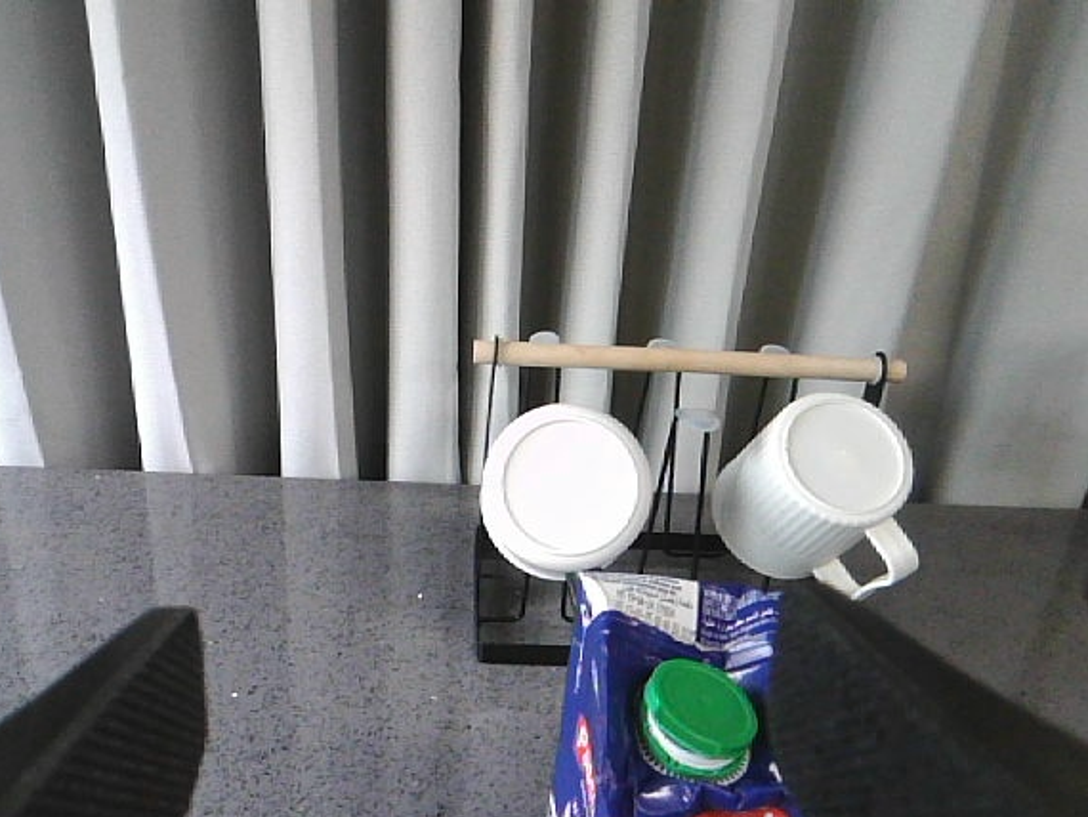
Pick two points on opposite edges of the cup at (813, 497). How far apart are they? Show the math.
Actual size ~ 11.1 cm
Endpoints: (712, 503), (908, 492)
Size in the image = sqrt((908 - 712)**2 + (503 - 492)**2) = 196 px
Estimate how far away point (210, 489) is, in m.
0.71
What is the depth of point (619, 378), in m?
0.69
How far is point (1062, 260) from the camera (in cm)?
65.1
